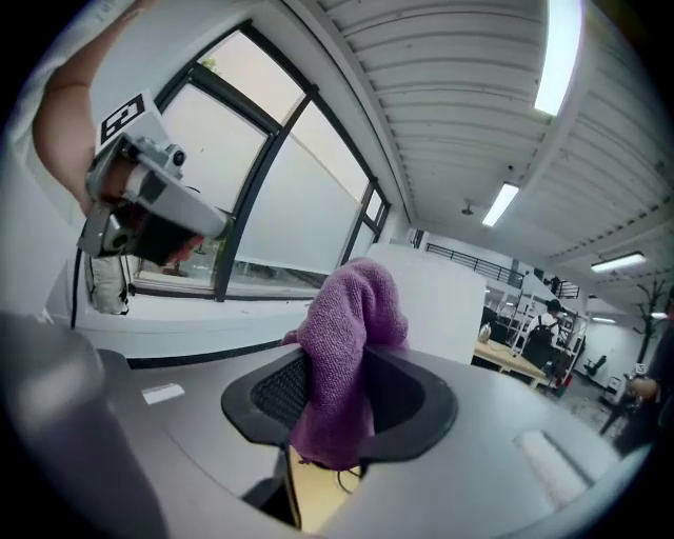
Question: Determine whether pixel (x=453, y=180) or pixel (x=246, y=142) is closer to the camera.
Answer: Pixel (x=246, y=142)

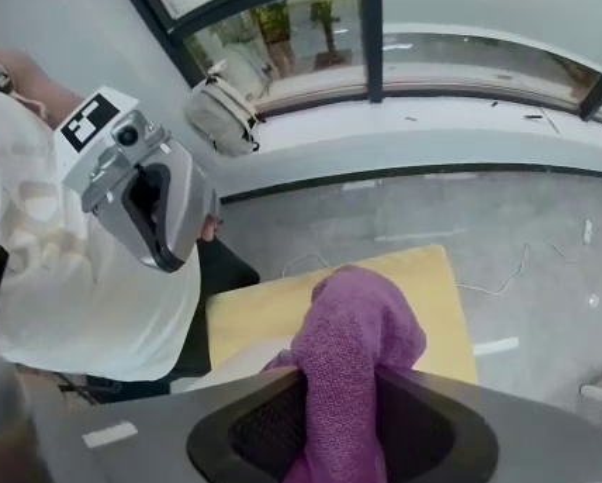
Question: Determine whether pixel (x=307, y=197) or pixel (x=227, y=324) is closer to the camera.
Answer: Pixel (x=227, y=324)

